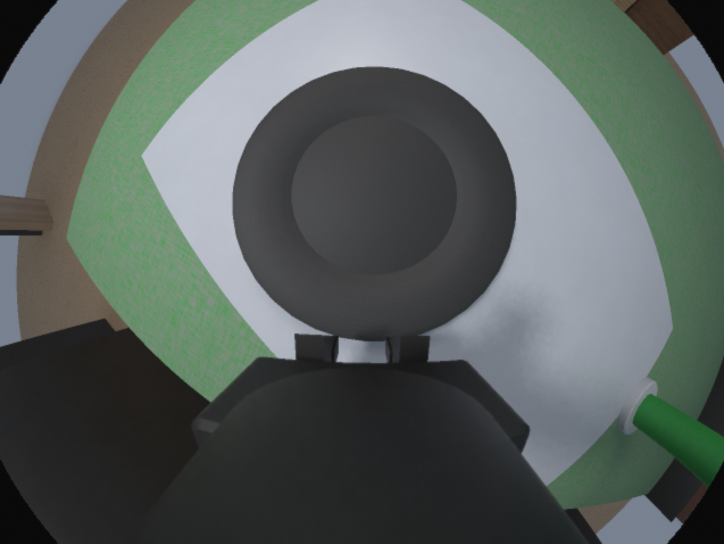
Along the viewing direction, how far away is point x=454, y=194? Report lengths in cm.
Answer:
17.7 centimetres
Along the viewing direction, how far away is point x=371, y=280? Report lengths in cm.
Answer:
18.3 centimetres
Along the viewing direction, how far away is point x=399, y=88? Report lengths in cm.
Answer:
16.5 centimetres
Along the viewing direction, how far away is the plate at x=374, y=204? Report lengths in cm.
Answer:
18.1 centimetres
